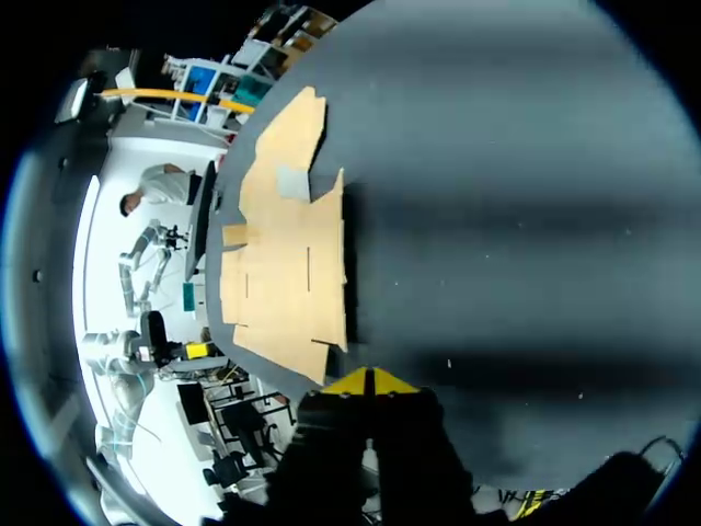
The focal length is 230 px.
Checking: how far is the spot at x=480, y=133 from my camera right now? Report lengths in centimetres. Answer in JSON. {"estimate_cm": 11.1}
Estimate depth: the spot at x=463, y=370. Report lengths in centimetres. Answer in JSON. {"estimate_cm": 12.1}
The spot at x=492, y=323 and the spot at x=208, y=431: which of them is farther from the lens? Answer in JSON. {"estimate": "spot at x=208, y=431"}
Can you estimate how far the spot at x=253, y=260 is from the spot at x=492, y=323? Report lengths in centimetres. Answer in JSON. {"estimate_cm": 33.3}
